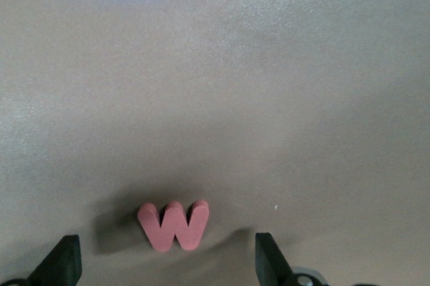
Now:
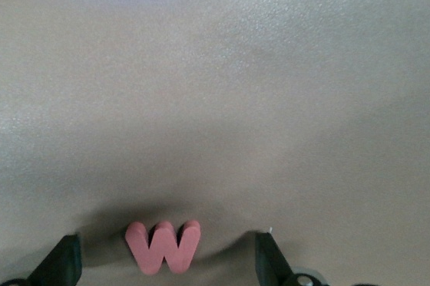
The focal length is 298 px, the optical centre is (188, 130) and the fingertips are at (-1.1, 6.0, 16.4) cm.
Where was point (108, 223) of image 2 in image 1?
[120, 205]
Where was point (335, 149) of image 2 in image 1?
[337, 128]
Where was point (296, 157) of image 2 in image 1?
[298, 137]
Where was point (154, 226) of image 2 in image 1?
[165, 206]
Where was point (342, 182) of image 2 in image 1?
[343, 161]
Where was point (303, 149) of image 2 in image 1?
[306, 129]
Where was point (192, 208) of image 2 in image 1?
[200, 188]
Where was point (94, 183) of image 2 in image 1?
[107, 167]
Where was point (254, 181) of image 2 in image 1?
[259, 162]
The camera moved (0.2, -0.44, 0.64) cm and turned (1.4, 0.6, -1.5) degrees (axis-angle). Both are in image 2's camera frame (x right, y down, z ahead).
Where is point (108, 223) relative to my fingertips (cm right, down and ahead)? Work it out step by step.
Match in image 1: (120, 205)
Lens distortion: small
Corrected for the turn = (120, 205) rotated by (-1.4, -0.6, 1.5) degrees = (114, 211)
Shift in y = 211 - 223 = -12 px
Pixels from centre = 211 - 130 = 81 px
Depth = (focal length × move down - pixels from centre × move ahead) / shift = (298 × (-0.44) - 81 × 0.64) / (-12) = (-131.12 - 51.84) / (-12) = -182.96 / (-12) = 15.2 cm
Right of the camera = (x - centre x) × depth / focal length = (108 - 188) × 15.2 / 298 = -4.1 cm
Down from the camera = (y - centre y) × depth / focal length = (223 - 130) × 15.2 / 298 = 4.7 cm
Offset = (right, down, depth) - fingertips = (-4.1, 4.7, 15.2) - (-1.1, 6.0, 16.4) = (-3.0, -1.3, -1.2) cm
Between the fingers? maybe
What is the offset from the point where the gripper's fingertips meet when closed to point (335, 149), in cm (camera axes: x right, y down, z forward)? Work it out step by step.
Match in image 1: (337, 128)
Lens distortion: small
Corrected for the turn = (337, 128) rotated by (-1.4, -0.6, 1.5) degrees = (333, 139)
Shift in y = 139 - 149 = -10 px
Pixels from centre = 139 - 130 = 9 px
Depth = (focal length × move down - pixels from centre × move ahead) / shift = (298 × (-0.44) - 9 × 0.64) / (-10) = (-131.12 - 5.76) / (-10) = -136.88 / (-10) = 13.7 cm
Right of the camera = (x - centre x) × depth / focal length = (335 - 188) × 13.7 / 298 = 6.8 cm
Down from the camera = (y - centre y) × depth / focal length = (149 - 130) × 13.7 / 298 = 0.9 cm
Offset = (right, down, depth) - fingertips = (6.8, 0.9, 13.7) - (-1.1, 6.0, 16.4) = (7.9, -5.1, -2.7) cm
Between the fingers? no
